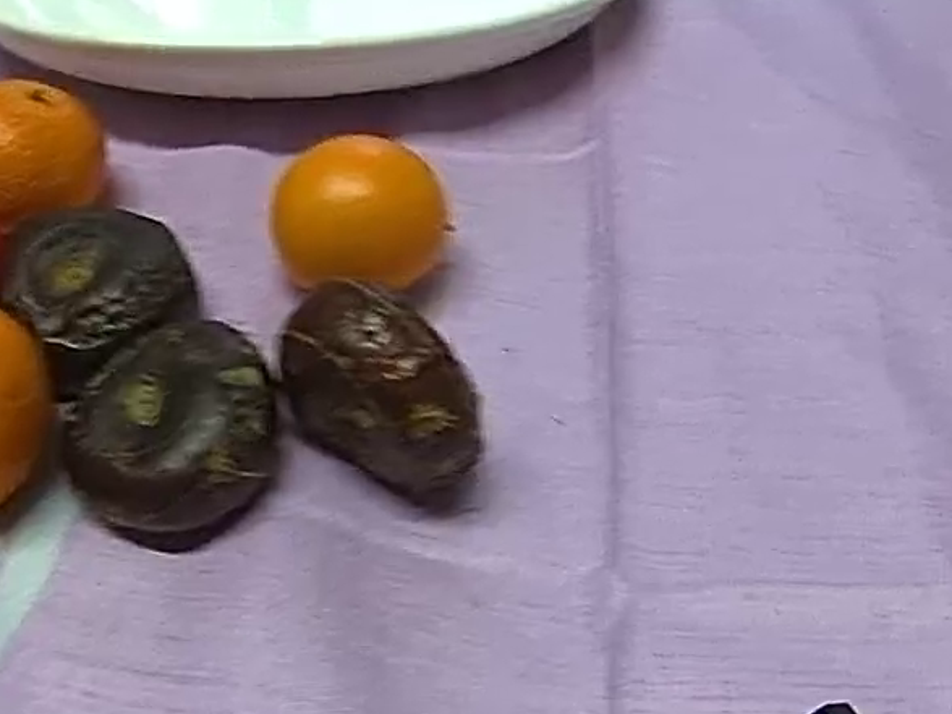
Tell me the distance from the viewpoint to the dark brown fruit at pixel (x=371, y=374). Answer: 16.8cm
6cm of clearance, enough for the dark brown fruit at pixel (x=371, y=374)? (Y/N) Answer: Y
